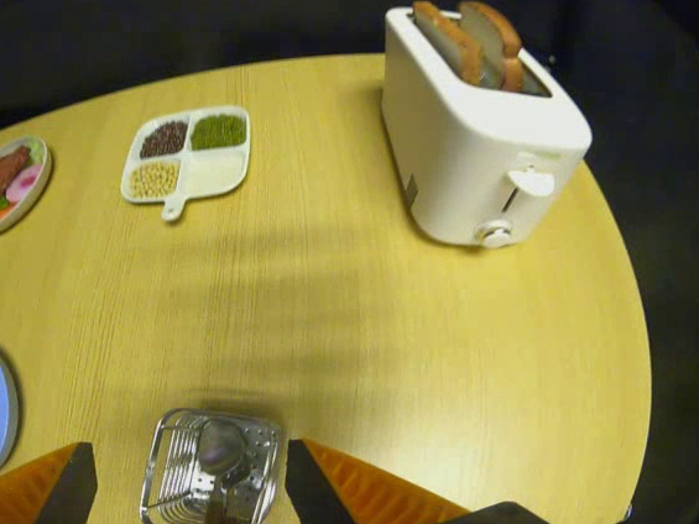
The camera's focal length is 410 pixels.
Question: Estimate depth: pixel (51, 350).
A. 15.9 centimetres
B. 32.1 centimetres
C. 7.9 centimetres
D. 3.9 centimetres
Answer: B

Question: Estimate depth: pixel (186, 132).
A. 28.4 centimetres
B. 72.6 centimetres
C. 45.4 centimetres
Answer: C

Question: Estimate depth: the white toaster at (476, 136).
A. 23.4 centimetres
B. 12.6 centimetres
C. 6.8 centimetres
Answer: A

Question: Estimate depth: the round pale wooden table at (379, 352).
A. 31.9 centimetres
B. 17.9 centimetres
Answer: A

Question: Estimate depth: pixel (32, 387).
A. 292.8 centimetres
B. 136.8 centimetres
C. 63.9 centimetres
D. 29.9 centimetres
Answer: D

Question: Estimate depth: pixel (348, 210).
A. 38.8 centimetres
B. 19.6 centimetres
Answer: A

